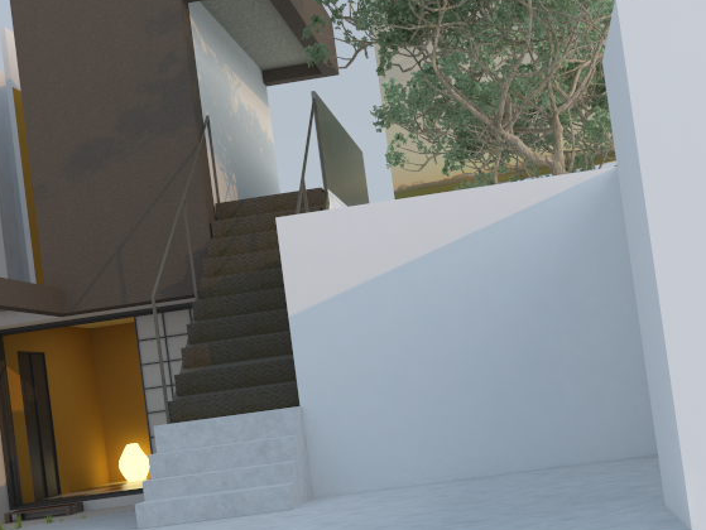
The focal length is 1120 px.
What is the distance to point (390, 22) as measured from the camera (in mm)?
10844

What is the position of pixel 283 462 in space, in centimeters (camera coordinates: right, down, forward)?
(-52, 148, 831)

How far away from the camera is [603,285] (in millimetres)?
8509

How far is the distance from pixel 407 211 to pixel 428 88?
12.0 ft

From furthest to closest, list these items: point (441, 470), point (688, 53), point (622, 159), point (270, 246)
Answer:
point (270, 246)
point (441, 470)
point (622, 159)
point (688, 53)

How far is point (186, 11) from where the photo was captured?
11762 millimetres

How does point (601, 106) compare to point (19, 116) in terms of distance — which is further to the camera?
point (601, 106)

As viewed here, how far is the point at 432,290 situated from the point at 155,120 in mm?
4128

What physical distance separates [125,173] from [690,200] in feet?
25.9

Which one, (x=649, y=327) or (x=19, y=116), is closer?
(x=649, y=327)

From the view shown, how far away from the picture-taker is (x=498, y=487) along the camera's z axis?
7.45 m

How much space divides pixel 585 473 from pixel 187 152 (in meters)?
5.65

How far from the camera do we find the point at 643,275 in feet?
16.4

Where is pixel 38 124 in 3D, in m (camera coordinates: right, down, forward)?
(-3.16, -1.41, 11.69)

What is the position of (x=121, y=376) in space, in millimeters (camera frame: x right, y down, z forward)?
(-3040, 1485, 14926)

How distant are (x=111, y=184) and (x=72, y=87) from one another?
1.08 metres

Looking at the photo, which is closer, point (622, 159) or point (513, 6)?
point (622, 159)

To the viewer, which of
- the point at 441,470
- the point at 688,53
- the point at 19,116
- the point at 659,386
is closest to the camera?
the point at 688,53

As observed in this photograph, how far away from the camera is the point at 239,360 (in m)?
9.63

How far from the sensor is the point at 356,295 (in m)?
8.82

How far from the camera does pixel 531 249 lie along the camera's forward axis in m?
8.63

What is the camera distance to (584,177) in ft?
28.3

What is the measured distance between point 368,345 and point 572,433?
1.74m
